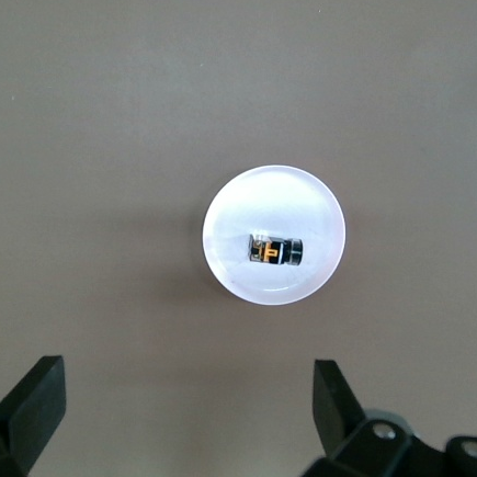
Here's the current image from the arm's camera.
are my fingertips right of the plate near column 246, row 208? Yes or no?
no

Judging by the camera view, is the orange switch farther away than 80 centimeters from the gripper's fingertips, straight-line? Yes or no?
no

